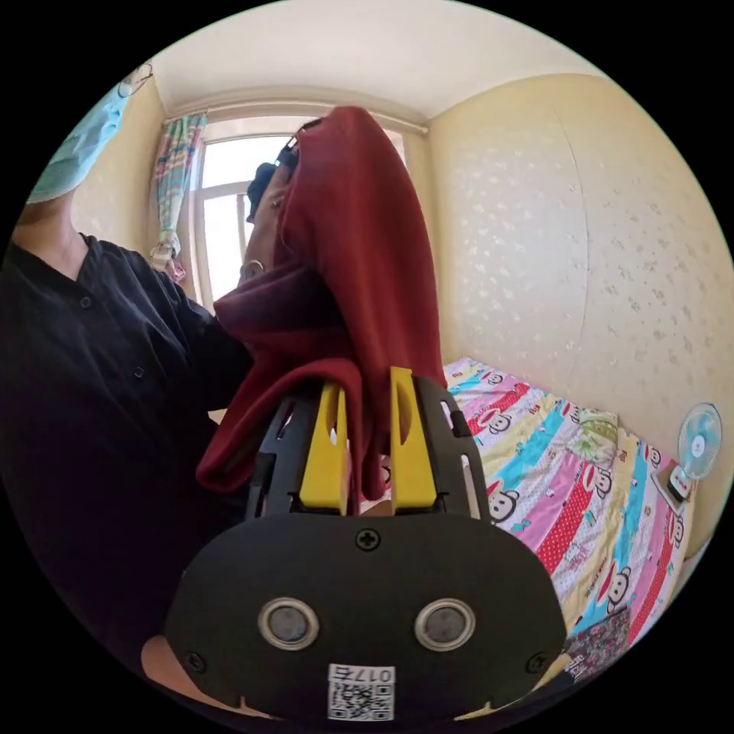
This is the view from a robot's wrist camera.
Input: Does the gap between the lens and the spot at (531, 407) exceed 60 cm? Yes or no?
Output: yes
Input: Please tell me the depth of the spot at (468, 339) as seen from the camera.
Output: 195 cm
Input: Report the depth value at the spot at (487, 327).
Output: 172 cm
